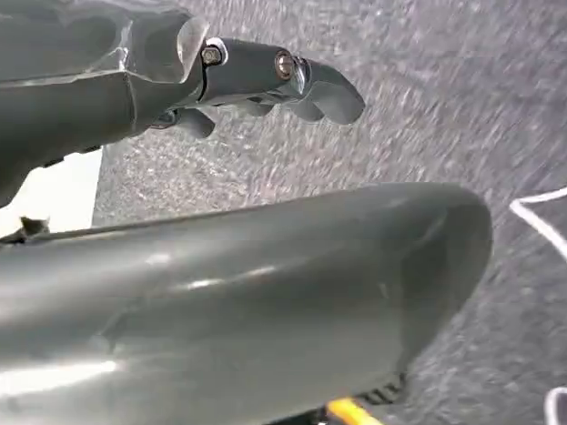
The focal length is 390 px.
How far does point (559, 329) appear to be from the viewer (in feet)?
1.730

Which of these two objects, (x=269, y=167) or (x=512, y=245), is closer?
(x=512, y=245)

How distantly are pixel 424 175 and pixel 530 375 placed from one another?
314mm

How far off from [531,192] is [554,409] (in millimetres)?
289

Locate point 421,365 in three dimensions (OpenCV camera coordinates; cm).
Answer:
(22.1, 24.5, 63.5)

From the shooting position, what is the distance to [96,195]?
128.2 centimetres

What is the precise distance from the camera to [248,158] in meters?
0.841

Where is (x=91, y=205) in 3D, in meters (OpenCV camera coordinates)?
(-0.658, -0.025, 1.295)

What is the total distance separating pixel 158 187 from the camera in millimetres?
1053

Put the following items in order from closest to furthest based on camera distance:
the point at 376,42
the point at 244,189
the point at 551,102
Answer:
1. the point at 551,102
2. the point at 376,42
3. the point at 244,189

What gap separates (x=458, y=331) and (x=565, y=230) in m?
0.203

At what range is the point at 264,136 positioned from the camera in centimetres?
81.1

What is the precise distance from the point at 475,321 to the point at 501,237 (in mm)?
131

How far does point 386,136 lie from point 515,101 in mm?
185

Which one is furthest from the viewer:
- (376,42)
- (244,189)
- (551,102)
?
(244,189)

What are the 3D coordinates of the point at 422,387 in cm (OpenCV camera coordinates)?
(22.3, 28.1, 63.5)

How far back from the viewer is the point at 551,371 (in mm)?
534

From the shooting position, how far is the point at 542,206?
53.3 cm

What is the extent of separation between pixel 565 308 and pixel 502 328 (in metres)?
0.082

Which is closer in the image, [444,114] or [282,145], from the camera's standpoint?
[444,114]

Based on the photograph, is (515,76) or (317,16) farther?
(317,16)

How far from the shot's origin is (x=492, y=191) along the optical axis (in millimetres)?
567

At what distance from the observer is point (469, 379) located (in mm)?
595
